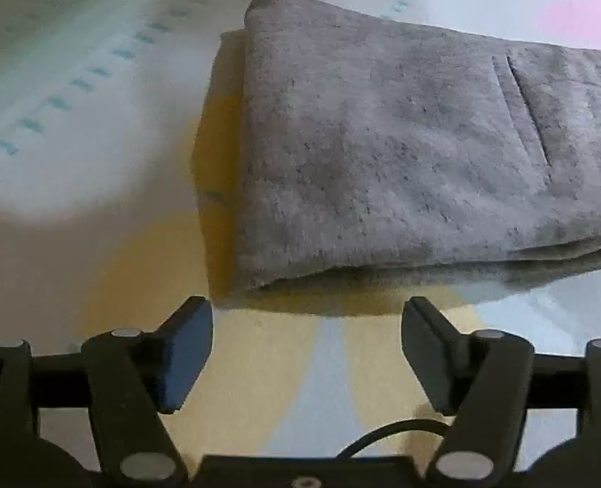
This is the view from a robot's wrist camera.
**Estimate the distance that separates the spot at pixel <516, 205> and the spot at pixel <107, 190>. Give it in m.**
0.215 m

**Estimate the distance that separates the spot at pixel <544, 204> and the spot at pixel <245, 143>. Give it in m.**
0.162 m

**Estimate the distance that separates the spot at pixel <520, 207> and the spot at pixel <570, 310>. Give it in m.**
0.060 m

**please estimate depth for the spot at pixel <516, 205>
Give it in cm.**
26.1 cm

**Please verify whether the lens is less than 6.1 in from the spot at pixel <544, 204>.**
no

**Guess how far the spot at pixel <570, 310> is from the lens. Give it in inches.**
9.2 in

